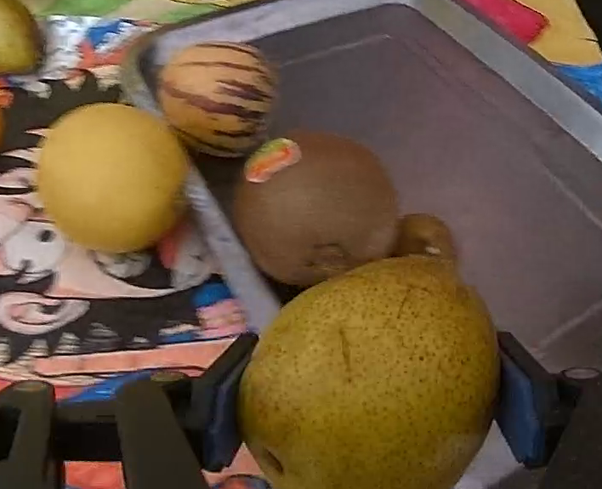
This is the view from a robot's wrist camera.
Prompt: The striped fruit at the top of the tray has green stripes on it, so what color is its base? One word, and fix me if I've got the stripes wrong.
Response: Purple-striped

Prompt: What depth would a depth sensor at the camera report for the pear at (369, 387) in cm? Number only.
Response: 11.1

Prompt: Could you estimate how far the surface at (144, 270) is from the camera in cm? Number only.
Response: 23.8

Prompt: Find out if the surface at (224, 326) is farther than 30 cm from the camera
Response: No.

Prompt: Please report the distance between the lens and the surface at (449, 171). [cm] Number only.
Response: 27.4

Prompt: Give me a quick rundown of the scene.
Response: A gripper is holding a speckled yellow-green pear at the edge of a grey metal tray. In the tray are a brown fruit with a sticker, a striped fruit and a smaller brown item partly hidden behind the pear. The tray sits on a colorful cartoon-print cloth, with more yellowish fruit at the left.

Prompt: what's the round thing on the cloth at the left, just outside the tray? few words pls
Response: A round, smooth yellow fruit

